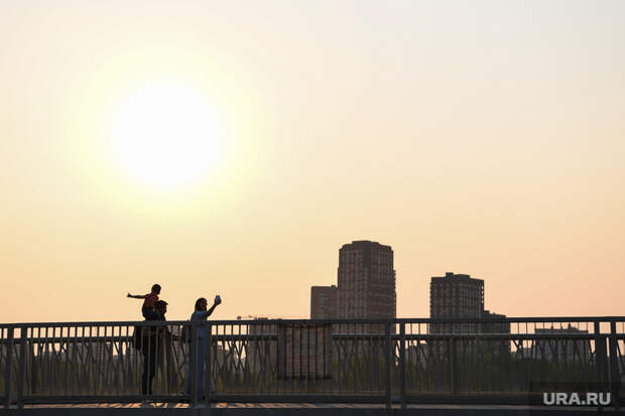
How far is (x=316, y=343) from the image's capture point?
57.8ft

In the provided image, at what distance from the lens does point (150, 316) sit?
20172 millimetres

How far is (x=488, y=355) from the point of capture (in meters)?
17.6

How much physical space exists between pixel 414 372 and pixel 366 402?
37.0 inches

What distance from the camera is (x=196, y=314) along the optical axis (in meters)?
19.7

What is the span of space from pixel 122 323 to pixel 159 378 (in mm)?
1225

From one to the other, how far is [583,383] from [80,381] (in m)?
8.30

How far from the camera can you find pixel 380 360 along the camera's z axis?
1723 cm

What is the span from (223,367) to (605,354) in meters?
6.16

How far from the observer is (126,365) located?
18.0 metres

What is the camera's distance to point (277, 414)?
54.3 feet

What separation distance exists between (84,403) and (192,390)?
81.6 inches

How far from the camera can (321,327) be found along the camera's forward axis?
17516mm

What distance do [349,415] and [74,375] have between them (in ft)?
16.1

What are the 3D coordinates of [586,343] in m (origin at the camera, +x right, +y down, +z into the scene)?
(4.36, 2.17, 16.88)

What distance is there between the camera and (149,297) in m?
20.2

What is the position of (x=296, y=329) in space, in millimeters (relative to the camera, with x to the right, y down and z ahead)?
(-259, 2024, 17578)

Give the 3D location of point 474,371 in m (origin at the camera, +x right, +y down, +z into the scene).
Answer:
(2.63, 2.65, 17.22)
